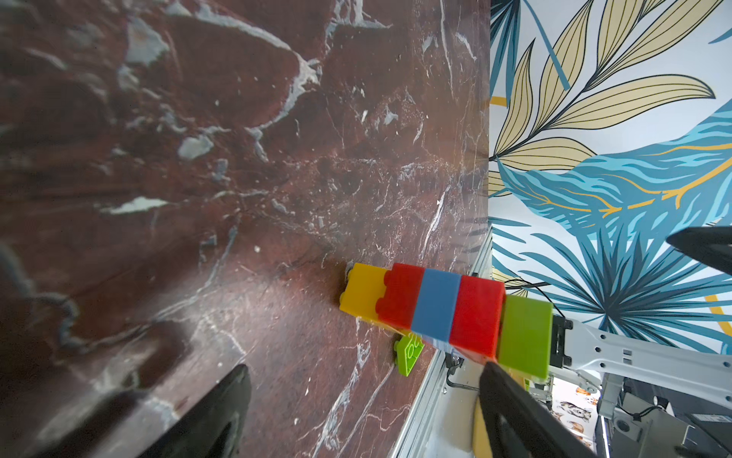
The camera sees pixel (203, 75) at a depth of ten centimetres.
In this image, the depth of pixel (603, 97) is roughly fifty centimetres.
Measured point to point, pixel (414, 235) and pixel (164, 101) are twenty-three centimetres apart.
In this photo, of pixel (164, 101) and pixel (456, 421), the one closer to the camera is pixel (164, 101).
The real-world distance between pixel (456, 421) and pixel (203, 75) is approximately sixty-one centimetres.
